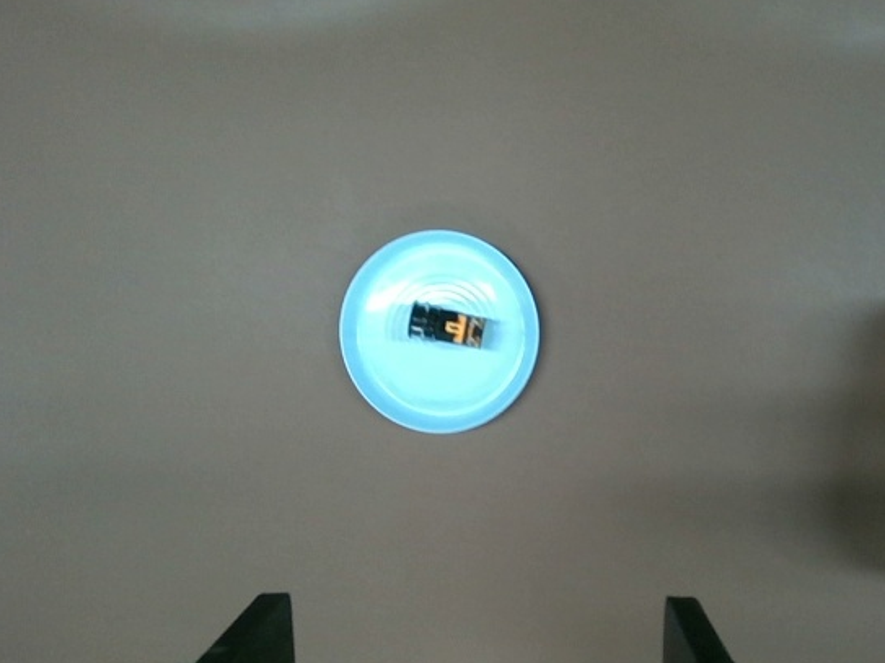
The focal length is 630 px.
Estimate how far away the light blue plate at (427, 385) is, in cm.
58.3
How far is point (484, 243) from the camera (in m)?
0.57
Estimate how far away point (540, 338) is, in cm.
59.3
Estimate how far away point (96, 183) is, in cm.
60.8
